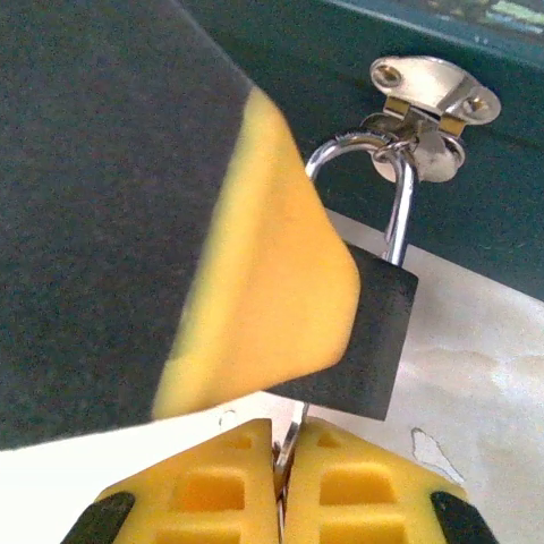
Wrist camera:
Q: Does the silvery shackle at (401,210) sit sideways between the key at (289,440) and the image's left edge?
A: no
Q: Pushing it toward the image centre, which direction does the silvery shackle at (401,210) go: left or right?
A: left
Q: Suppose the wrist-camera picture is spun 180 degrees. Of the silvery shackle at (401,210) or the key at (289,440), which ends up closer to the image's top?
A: the key
